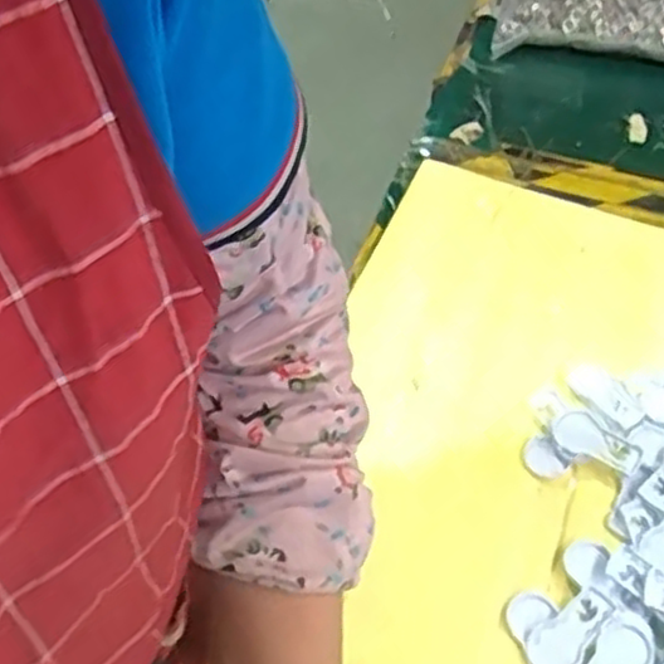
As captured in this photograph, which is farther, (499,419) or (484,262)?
(484,262)

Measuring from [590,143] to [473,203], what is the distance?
144 mm

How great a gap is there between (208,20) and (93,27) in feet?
0.23

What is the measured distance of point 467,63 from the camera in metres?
0.92

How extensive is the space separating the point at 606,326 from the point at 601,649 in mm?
273

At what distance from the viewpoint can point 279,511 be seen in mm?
386

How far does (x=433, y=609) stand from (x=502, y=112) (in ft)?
1.66

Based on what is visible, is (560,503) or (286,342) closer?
(286,342)

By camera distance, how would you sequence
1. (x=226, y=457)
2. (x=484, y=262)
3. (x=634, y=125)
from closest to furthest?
(x=226, y=457) → (x=484, y=262) → (x=634, y=125)

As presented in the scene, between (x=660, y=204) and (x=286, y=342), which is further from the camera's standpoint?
(x=660, y=204)

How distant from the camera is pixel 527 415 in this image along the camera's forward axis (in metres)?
0.65

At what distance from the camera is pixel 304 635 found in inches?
14.70

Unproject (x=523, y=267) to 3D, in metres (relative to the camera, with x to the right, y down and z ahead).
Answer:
(0.167, -0.056, 0.757)

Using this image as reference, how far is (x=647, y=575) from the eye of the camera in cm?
55.8

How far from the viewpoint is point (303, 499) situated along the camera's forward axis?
0.39 meters

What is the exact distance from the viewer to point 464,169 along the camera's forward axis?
32.17 inches

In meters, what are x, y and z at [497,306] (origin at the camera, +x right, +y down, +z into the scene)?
(0.138, -0.021, 0.728)

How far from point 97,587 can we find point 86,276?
4.41 inches

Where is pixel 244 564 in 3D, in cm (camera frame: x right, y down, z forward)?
(-3.8, 10.2, 38.2)

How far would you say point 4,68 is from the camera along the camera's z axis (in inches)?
8.08

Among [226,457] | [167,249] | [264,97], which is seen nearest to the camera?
[167,249]

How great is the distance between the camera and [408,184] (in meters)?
0.80

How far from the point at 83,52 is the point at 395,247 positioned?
1.805 feet
